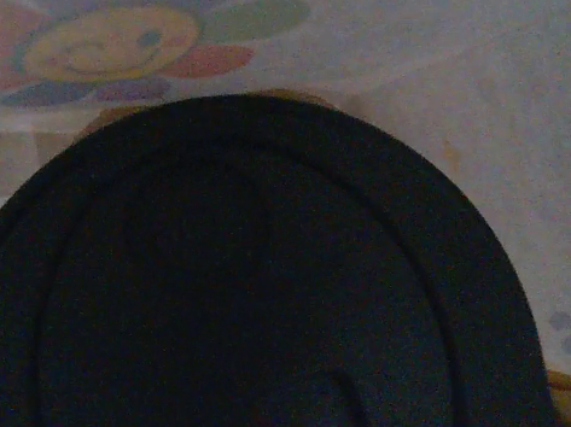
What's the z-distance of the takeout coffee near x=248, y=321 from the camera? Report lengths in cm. 7 cm.
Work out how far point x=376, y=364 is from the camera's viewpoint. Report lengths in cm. 7 cm.
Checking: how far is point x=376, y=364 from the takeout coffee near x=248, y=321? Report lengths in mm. 19 mm.
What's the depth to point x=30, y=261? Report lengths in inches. 3 in.
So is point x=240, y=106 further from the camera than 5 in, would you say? No.
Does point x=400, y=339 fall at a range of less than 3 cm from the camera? No.
